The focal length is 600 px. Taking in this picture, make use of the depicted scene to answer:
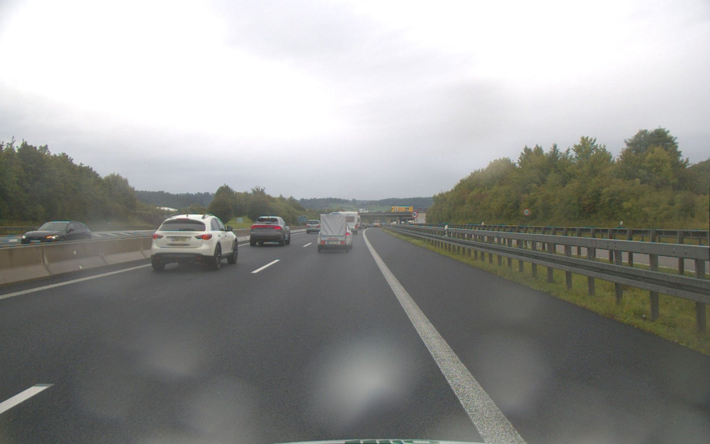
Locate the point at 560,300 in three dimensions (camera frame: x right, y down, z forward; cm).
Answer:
(388, 153, 1163)

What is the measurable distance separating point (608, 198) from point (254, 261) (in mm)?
36985

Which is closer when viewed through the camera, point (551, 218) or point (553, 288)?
point (553, 288)

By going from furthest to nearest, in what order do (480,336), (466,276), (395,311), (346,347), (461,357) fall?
(466,276), (395,311), (480,336), (346,347), (461,357)

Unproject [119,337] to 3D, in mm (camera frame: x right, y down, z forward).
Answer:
(-3133, 1472, 7749)

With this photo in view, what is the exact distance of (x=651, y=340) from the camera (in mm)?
7759

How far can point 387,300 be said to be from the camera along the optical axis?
38.0ft

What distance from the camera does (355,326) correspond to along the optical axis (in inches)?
333

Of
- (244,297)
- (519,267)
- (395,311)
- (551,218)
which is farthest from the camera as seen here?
(551,218)

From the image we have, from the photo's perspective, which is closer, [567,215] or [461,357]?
[461,357]

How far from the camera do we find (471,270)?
18.7m

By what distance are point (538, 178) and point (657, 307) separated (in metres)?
69.8

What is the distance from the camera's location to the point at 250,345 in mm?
7260

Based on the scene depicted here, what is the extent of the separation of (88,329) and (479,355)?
532 cm

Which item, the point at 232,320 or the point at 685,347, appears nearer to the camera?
the point at 685,347

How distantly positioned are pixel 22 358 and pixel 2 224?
2875 inches

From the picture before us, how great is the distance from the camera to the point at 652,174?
52.5m

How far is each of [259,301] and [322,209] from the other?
1738cm

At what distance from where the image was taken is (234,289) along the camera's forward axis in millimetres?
13330

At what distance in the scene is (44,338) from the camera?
762 cm

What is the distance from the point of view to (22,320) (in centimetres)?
900

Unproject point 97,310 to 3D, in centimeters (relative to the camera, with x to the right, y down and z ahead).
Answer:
(-443, 147, 1005)

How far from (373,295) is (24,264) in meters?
8.51
